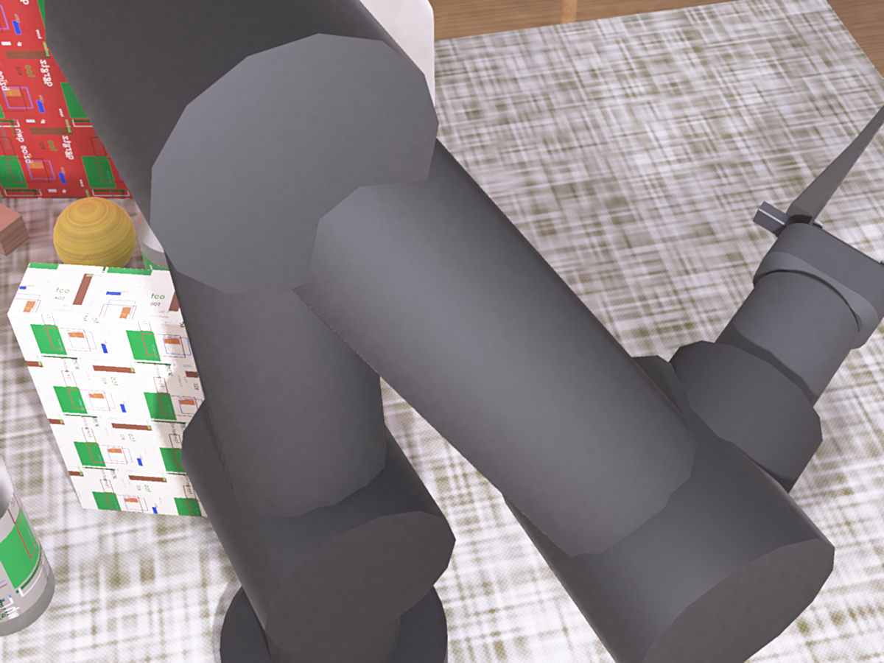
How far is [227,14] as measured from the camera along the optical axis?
1.160 ft

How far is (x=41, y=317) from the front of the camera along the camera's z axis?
647mm

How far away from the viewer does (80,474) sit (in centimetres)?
75.2

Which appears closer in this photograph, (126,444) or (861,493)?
(126,444)

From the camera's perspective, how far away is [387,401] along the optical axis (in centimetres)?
83.6

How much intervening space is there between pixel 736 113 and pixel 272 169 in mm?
733

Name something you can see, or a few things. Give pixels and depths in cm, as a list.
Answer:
- ball (94, 234): 87.2 cm

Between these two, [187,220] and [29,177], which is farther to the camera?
[29,177]

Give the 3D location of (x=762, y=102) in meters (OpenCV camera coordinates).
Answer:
(0.264, -0.188, 1.042)

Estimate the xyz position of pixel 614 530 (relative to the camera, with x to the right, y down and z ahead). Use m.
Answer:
(0.064, 0.074, 0.470)

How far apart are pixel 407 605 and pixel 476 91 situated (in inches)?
22.27

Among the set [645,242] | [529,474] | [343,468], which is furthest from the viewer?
[645,242]

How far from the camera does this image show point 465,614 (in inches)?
28.77

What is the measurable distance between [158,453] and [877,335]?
0.488 meters

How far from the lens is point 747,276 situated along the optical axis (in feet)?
2.985

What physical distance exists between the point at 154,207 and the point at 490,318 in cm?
12.1

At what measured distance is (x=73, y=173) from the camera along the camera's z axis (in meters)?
0.949

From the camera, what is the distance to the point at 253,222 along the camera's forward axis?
38.3cm
